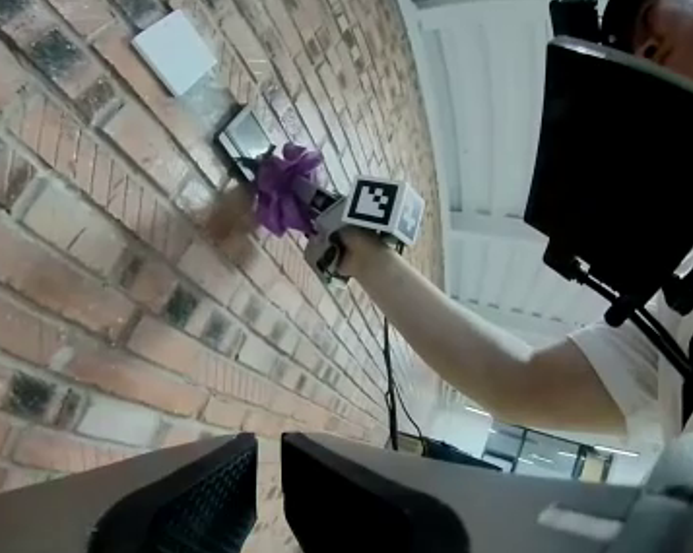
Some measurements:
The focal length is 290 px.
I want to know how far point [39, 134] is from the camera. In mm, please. 159 millimetres
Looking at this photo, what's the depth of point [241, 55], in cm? 36 centimetres
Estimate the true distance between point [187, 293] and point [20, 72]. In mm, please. 324 millimetres
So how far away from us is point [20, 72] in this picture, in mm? 125 millimetres
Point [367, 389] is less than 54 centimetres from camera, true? No
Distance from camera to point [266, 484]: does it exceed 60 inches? No
